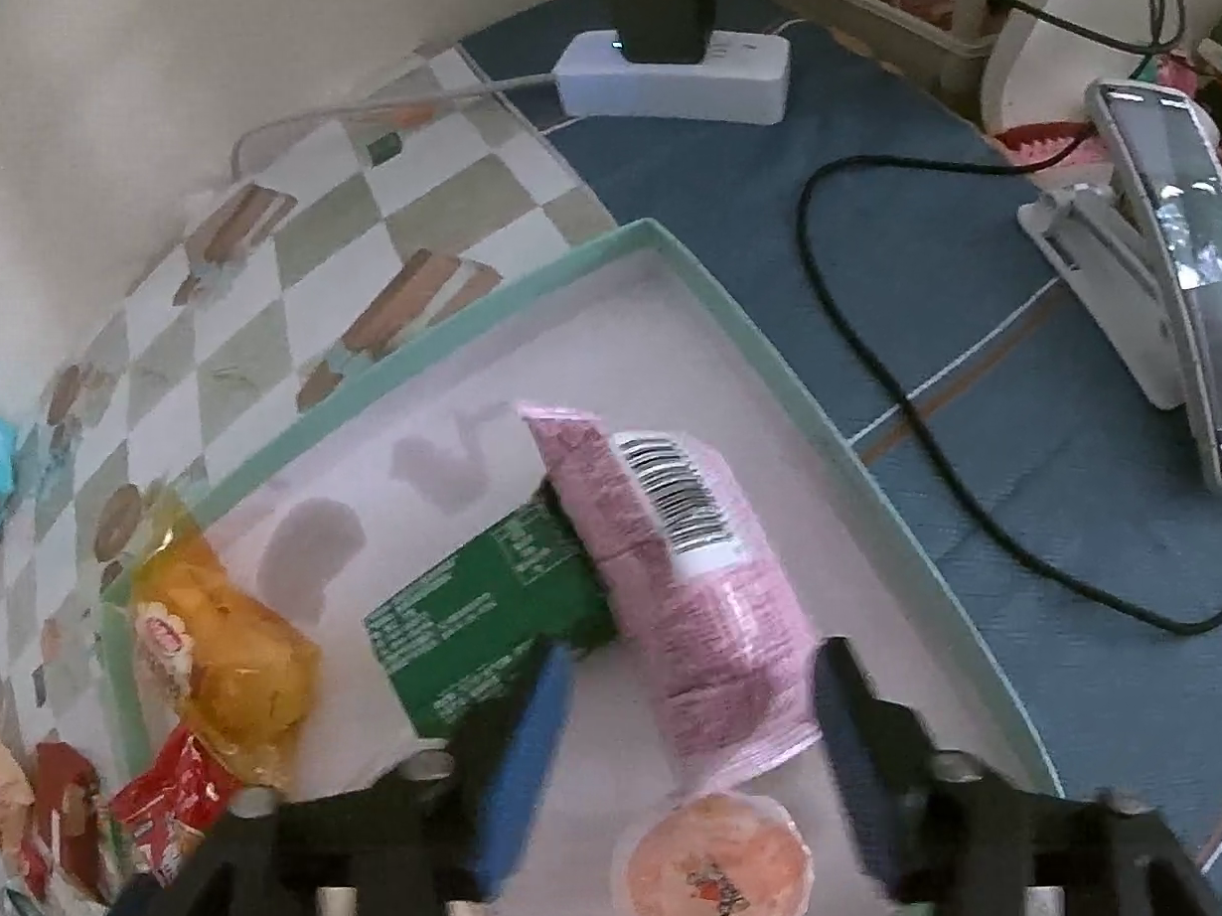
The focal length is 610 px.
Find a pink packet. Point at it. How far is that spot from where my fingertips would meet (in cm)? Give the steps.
Where the fingertips would meet: pixel (688, 657), depth ≈ 12.9 cm
Pink packet: pixel (697, 584), depth ≈ 14.2 cm
Ahead = object depth − fingertip depth = 14.2 − 12.9 = 1.3 cm
Right of the fingertips ≈ 0.2 cm
Down from the fingertips ≈ -1.4 cm
Total distance = √(ahead² + right² + down²) = √(1.3² + 0.2² + (-1.4)²) = 1.9 cm
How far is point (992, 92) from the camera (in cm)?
23.4
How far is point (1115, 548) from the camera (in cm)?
17.7
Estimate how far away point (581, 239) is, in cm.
23.9
